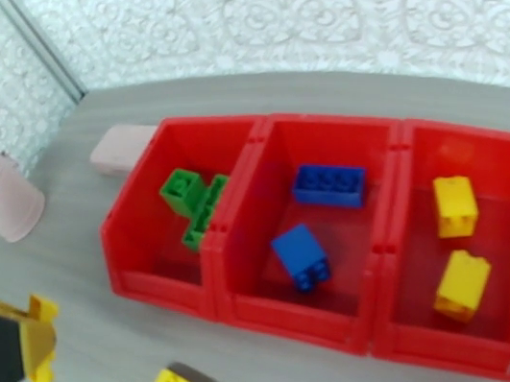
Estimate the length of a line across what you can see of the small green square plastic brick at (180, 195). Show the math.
Physical span ≈ 4.2 cm
Edges: (173, 209), (194, 172)
Apparent span = √((194 − 173)² + (209 − 172)²) = 43 px
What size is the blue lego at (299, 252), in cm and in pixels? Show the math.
Physical span ≈ 4.6 cm
Edges: (287, 232), (317, 281)
Apparent span = √((317 − 287)² + (281 − 232)²) = 57 px
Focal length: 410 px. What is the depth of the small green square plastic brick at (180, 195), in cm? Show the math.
Depth = focal length × physical span / apparent span = 410 × 4.2 / 43 = 40.0 cm
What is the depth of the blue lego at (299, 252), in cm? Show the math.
Depth = focal length × physical span / apparent span = 410 × 4.6 / 57 = 33.1 cm
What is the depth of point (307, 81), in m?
0.473
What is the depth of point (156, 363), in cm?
35.2
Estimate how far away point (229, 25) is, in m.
0.492
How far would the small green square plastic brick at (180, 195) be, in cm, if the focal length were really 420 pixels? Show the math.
Depth = focal length × physical span / apparent span = 420 × 4.2 / 43 = 41.0 cm
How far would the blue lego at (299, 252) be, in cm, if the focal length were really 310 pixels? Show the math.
Depth = focal length × physical span / apparent span = 310 × 4.6 / 57 = 25.0 cm
